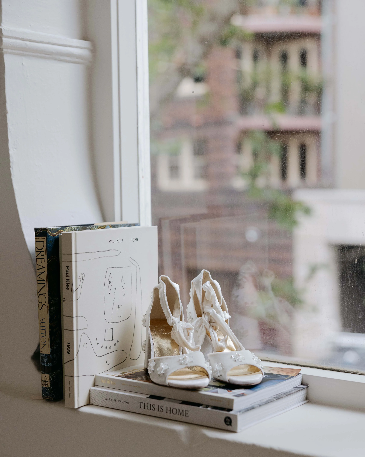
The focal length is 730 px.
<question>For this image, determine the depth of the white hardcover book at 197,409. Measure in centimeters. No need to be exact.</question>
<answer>93 centimeters.</answer>
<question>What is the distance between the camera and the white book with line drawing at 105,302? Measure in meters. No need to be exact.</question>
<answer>That's 1.04 meters.</answer>
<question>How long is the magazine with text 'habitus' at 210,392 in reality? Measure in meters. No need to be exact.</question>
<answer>Looks like 0.27 meters.</answer>
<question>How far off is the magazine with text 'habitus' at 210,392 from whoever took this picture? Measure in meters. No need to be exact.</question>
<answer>Close to 0.93 meters.</answer>
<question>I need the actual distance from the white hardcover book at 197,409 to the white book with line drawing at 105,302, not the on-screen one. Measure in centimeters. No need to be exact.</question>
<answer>Looks like 21 centimeters.</answer>
